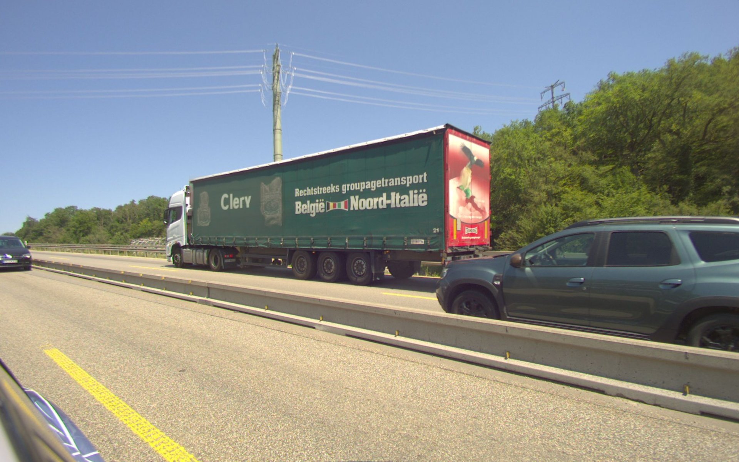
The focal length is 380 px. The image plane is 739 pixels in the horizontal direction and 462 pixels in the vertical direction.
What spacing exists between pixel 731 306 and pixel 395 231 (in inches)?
279

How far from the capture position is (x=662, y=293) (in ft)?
13.3

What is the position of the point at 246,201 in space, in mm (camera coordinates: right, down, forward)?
(-4537, -1081, 14893)

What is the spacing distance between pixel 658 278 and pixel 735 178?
52063mm

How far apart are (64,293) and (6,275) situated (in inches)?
408

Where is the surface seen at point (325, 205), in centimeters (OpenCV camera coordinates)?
(-119, -74, 1197)

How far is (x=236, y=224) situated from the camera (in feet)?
50.7

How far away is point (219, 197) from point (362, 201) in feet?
27.0

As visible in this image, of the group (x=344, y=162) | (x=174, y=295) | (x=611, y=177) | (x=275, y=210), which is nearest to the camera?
(x=174, y=295)

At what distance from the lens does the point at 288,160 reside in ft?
43.3

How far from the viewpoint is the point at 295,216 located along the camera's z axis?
12.9 meters

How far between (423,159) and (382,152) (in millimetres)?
1352

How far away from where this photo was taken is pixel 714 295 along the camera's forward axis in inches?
148

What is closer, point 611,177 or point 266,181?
point 266,181

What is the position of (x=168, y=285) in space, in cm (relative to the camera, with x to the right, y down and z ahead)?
(-503, 140, 988)

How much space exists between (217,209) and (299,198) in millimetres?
5413

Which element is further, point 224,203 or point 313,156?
point 224,203

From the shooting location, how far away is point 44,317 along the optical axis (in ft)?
24.5

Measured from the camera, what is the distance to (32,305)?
8963mm

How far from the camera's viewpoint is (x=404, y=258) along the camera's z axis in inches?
397

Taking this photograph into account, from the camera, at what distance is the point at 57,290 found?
1163 cm

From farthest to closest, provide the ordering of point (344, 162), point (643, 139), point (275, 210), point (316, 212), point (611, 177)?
point (643, 139)
point (611, 177)
point (275, 210)
point (316, 212)
point (344, 162)

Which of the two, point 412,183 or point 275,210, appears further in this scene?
point 275,210
